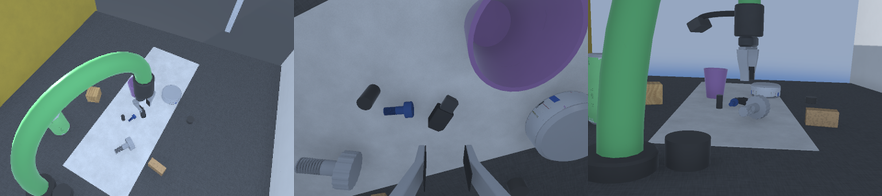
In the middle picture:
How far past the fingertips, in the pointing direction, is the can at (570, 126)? 1.0 in.
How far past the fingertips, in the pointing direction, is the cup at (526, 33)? 1.1 in.
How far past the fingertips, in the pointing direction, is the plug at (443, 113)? 1.8 in.
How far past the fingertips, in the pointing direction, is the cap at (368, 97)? 1.2 in.
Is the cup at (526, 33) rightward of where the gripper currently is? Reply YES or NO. YES.
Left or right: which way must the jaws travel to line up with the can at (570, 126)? Right.
